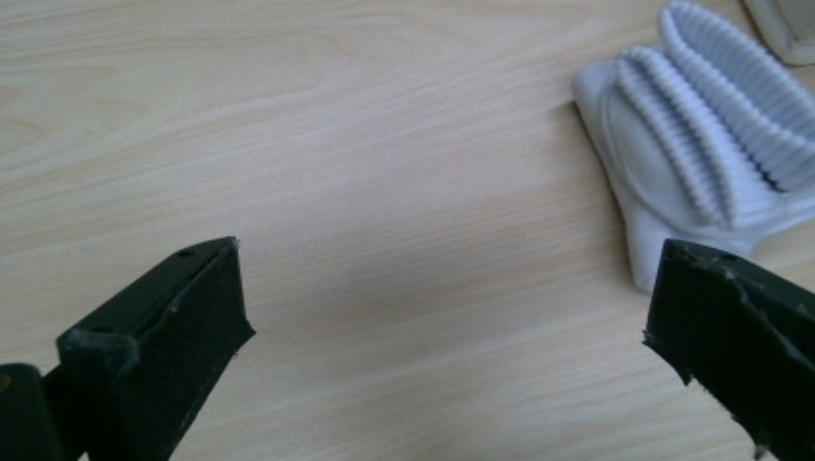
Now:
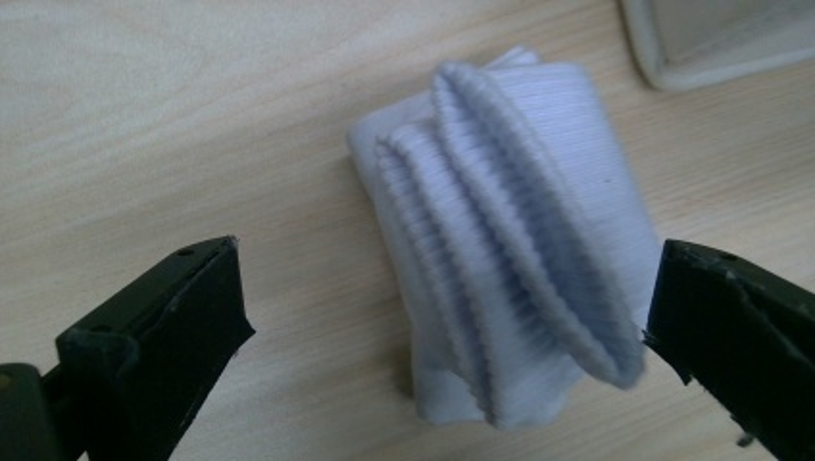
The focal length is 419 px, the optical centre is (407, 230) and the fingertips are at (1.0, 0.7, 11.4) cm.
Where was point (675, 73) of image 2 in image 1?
[805, 46]
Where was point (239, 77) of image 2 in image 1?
[490, 55]
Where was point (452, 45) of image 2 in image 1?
[630, 40]
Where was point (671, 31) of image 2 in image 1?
[799, 15]
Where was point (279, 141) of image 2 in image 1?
[514, 94]
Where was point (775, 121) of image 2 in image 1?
out of view
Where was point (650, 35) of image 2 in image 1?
[778, 23]
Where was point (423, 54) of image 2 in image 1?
[609, 45]
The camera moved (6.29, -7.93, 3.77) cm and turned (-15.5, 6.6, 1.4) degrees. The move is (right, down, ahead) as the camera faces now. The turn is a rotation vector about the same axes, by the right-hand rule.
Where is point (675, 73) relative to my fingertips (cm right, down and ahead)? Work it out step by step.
Same point in image 1: (805, 46)
Lens distortion: small
Without the rotation = (805, 46) rotated by (15.5, -6.6, -1.4) degrees = (772, -92)
Disparity in y = -92 - 73 = -165 px
Pixels from centre = -92 - 230 = -322 px
Depth = (focal length * move down - pixels from centre * move ahead) / disparity = (419 * (-7.93) - (-322) * 3.77) / (-165) = (-3322.67 - (-1213.94)) / (-165) = -2108.73 / (-165) = 12.8 cm
Right of the camera ≈ 8.3 cm
Down from the camera ≈ -4.9 cm
From the fingertips = (right, down, depth) - fingertips = (8.3, -4.9, 12.8) - (1.0, 0.7, 11.4) = (7.3, -5.6, 1.4) cm
Would the fingertips close on that exact spot? no
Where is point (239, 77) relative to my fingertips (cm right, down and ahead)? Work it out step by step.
Same point in image 1: (490, 55)
Lens distortion: small
Without the rotation = (490, 55) rotated by (15.5, -6.6, -1.4) degrees = (444, -96)
Disparity in x = 444 - 239 = 205 px
Pixels from centre = 444 - 407 = 37 px
Depth = (focal length * move right - pixels from centre * move ahead) / disparity = (419 * 6.29 - 37 * 3.77) / 205 = (2635.51 - 139.49) / 205 = 2496.02 / 205 = 12.2 cm
Right of the camera = (x - centre x) * depth / focal length = (239 - 407) * 12.2 / 419 = -4.9 cm
Down from the camera = (y - centre y) * depth / focal length = (77 - 230) * 12.2 / 419 = -4.5 cm
From the fingertips = (right, down, depth) - fingertips = (-4.9, -4.5, 12.2) - (1.0, 0.7, 11.4) = (-5.9, -5.2, 0.8) cm
Would the fingertips close on that exact spot? no
